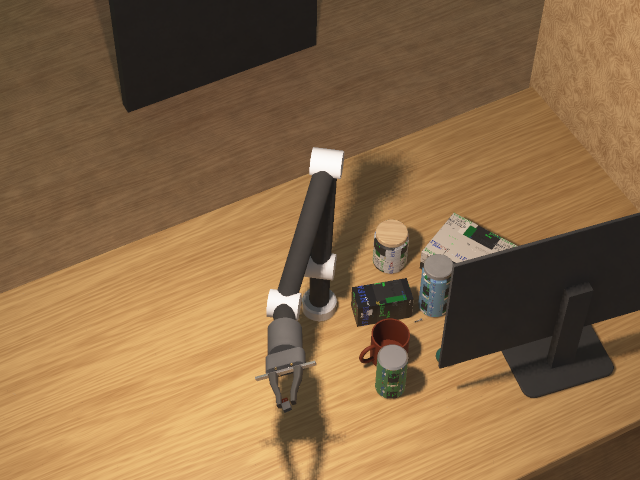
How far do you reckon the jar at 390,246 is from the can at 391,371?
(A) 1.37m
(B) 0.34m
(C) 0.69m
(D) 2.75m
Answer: B
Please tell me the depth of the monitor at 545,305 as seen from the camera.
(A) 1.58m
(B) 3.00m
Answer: B
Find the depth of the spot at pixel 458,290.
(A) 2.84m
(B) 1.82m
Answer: A
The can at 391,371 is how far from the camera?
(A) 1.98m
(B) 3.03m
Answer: B
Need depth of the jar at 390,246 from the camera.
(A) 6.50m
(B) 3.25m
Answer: B
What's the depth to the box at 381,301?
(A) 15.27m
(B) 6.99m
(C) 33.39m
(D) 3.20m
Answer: D
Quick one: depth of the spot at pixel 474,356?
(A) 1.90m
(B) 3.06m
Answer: B
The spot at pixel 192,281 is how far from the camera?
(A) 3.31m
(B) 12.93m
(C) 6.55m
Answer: A
